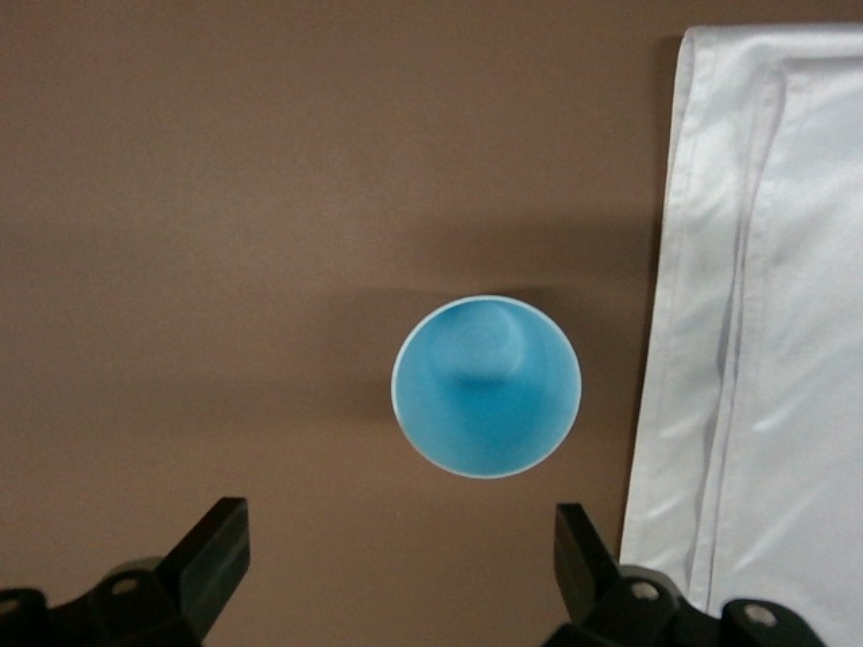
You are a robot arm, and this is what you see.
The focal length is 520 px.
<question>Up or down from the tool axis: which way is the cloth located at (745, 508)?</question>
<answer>To aim directly at the cloth located at (745, 508), the end effector must shift, in its own frame, down.</answer>
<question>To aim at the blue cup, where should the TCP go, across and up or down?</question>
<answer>About 39 millimeters to the right and 24 millimeters up.</answer>
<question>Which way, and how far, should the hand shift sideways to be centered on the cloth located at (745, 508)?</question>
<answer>From here, 189 millimeters to the right.</answer>
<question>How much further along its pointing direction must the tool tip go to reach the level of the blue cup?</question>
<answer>133 millimeters.</answer>
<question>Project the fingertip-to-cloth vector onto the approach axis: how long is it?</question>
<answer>131 millimeters along the approach axis.</answer>
